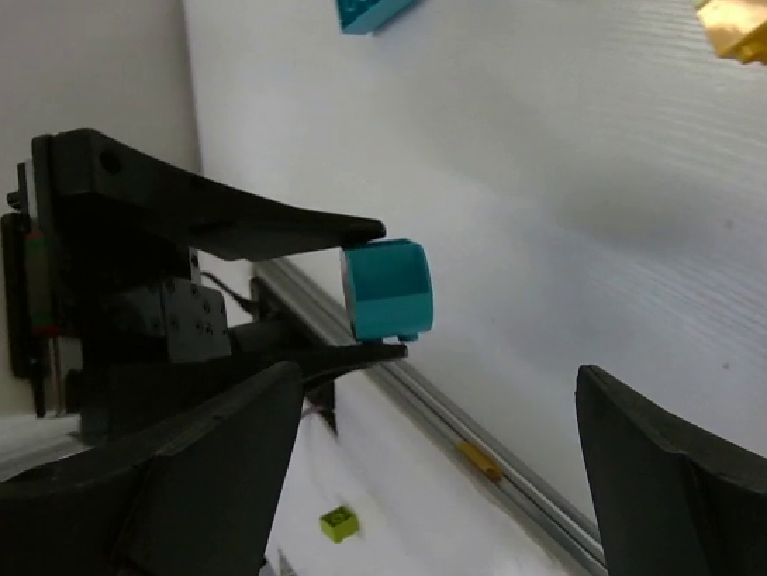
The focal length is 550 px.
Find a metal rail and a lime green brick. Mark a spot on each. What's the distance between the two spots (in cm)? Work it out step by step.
Metal rail: at (522, 490), depth ≈ 37.2 cm
Lime green brick: at (338, 524), depth ≈ 61.4 cm
Difference in the image plane ≈ 21.5 cm
Depth difference = 61.4 − 37.2 = 24.2 cm
Total distance = √(difference in the image plane² + depth difference²) = √(21.5² + 24.2²) = 32.4 cm
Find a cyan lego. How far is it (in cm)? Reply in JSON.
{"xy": [372, 0], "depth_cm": 33.8}
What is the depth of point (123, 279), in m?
0.19
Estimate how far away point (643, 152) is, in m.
0.24
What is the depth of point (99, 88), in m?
0.64
